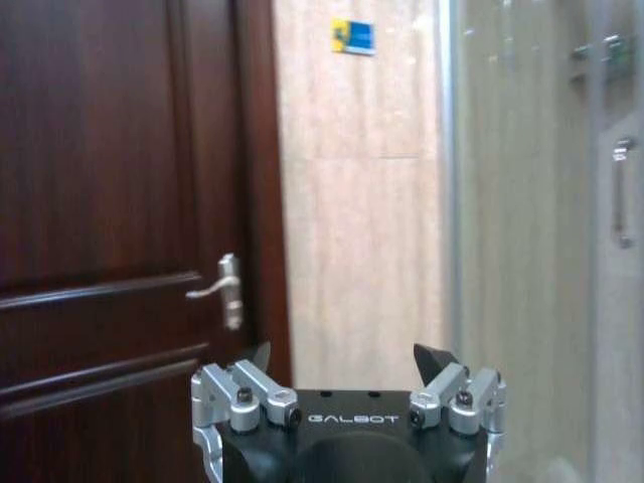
[request] How far does the camera sit from the spot at [609, 47] in metres? Use a full sentence.
[reply] The distance from the camera to the spot at [609, 47] is 0.65 m.
[request] The spot at [23, 314] is it farther from camera than the spot at [464, 276]? Write 1 for yes and 0 for no.
[reply] 0
[request] How far would I have to move to get from the spot at [50, 359] to the spot at [23, 314] in a straight line in metres? Use a full sentence.
[reply] The actual distance between the spot at [50, 359] and the spot at [23, 314] is close to 0.09 m.
[request] Not the pixel distance, the real one: how far is the spot at [609, 47] from the spot at [464, 276] in metres? Use a full sentence.
[reply] The spot at [609, 47] and the spot at [464, 276] sit about 0.52 m from each other.
[request] Is it more than 1.5 m from the camera to the spot at [624, 360]? Write 1 for yes and 0 for no.
[reply] 0
[request] Based on this photo, what's the distance between the spot at [193, 256] and the spot at [624, 360] in metres? Use a full sentence.
[reply] The distance from the spot at [193, 256] to the spot at [624, 360] is 0.95 m.
[request] Find the distance between the spot at [342, 325] and the camera. [metres] Use a full sentence.
[reply] In this image, the depth of the spot at [342, 325] is roughly 0.87 m.
